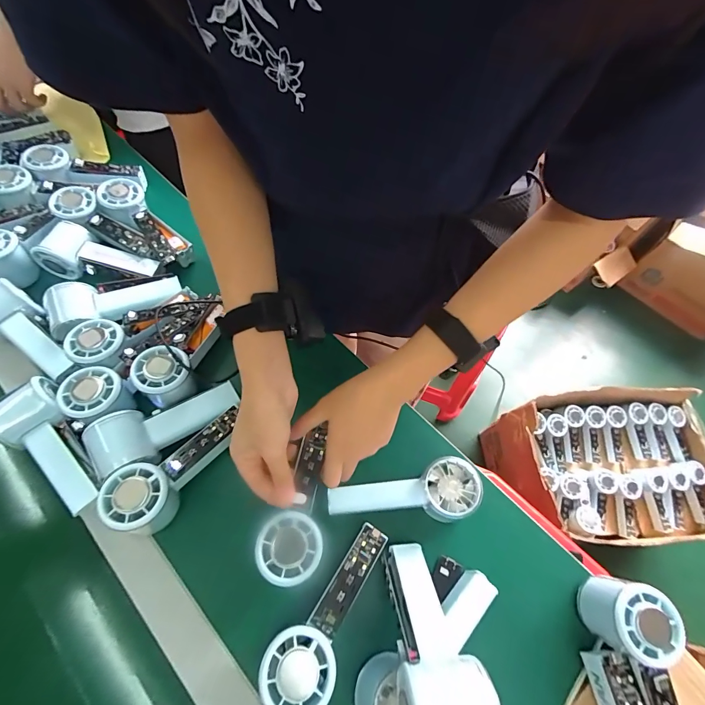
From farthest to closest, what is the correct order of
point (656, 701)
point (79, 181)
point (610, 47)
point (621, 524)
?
point (621, 524) → point (79, 181) → point (656, 701) → point (610, 47)

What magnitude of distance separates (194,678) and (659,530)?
106.2 centimetres

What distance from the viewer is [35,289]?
0.480 m

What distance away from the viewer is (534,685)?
334 millimetres

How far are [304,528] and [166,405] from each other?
0.208 meters

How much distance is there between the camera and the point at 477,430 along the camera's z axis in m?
1.170

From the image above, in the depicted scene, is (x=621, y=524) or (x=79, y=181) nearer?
(x=79, y=181)

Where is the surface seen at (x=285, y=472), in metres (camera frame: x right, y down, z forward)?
(-0.062, 0.112, 0.334)

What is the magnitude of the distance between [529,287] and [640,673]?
1.110 feet

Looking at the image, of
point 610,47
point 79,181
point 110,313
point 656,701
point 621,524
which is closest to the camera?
point 610,47

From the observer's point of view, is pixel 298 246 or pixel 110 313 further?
pixel 110 313

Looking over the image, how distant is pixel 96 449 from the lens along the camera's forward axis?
0.350 m

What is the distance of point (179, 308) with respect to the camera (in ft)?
1.443

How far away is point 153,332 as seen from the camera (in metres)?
0.425

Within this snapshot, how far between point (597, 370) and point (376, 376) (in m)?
1.701

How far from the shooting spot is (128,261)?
48.8cm

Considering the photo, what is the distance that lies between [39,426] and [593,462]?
1132mm

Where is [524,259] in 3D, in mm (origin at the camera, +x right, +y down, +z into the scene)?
(140, -76, 294)

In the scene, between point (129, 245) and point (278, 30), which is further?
point (129, 245)

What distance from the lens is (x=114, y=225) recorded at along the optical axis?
1.606ft

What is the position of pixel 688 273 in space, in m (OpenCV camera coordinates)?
(1.244, -0.293, 1.335)

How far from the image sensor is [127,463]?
34.7 centimetres

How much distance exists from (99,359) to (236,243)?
212 mm
